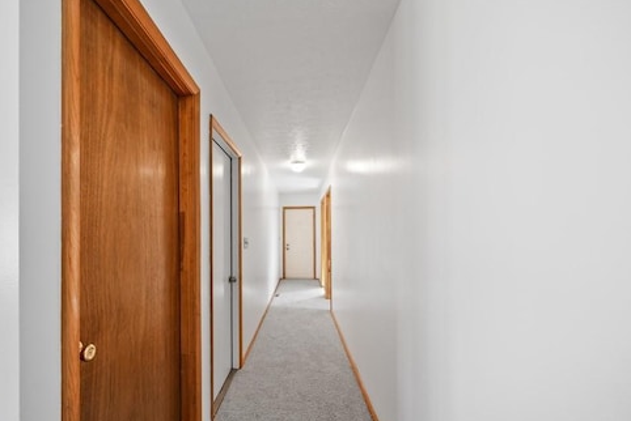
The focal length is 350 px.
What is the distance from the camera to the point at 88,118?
39.4 inches

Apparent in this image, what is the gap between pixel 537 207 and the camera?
0.85m

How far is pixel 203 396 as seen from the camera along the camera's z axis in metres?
1.87

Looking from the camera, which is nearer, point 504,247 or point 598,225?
point 598,225

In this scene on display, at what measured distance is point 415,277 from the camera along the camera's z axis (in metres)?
1.57

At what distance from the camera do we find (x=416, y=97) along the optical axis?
1597mm

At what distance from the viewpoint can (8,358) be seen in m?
0.72

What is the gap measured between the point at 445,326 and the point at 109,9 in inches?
61.7

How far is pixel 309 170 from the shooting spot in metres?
6.17

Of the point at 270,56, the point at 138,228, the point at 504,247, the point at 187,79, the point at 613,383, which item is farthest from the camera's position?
the point at 270,56

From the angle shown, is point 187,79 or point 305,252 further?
point 305,252

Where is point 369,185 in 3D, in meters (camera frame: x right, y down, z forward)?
(0.38, -0.18, 2.66)

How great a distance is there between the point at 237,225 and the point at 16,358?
2.41m

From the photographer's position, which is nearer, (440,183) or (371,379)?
(440,183)

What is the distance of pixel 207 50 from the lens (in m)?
2.20

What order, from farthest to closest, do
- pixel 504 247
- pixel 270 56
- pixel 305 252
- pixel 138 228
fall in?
pixel 305 252 → pixel 270 56 → pixel 138 228 → pixel 504 247

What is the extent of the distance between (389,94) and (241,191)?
1758mm

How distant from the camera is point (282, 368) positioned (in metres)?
3.20

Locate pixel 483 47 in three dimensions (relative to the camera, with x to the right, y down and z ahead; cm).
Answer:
(46, -45, 107)

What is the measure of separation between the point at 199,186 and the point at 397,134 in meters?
1.10

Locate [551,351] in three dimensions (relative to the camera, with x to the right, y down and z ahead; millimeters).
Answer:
(509, 312, 803)

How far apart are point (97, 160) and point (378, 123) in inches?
69.3

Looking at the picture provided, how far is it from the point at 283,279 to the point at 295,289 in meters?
1.60
